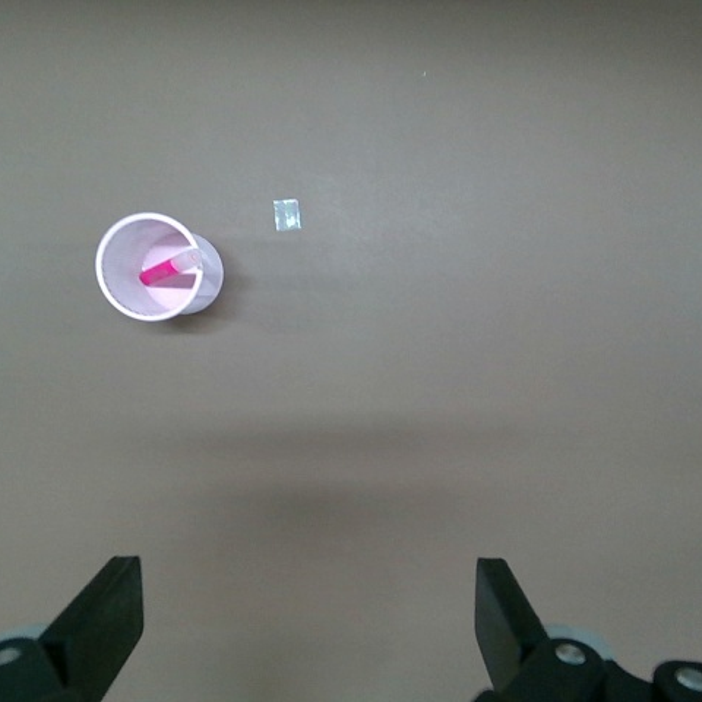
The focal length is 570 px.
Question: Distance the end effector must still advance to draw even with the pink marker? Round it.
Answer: 32 centimeters

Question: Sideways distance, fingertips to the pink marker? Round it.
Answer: left 12 centimeters

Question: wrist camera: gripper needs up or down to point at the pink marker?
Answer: up

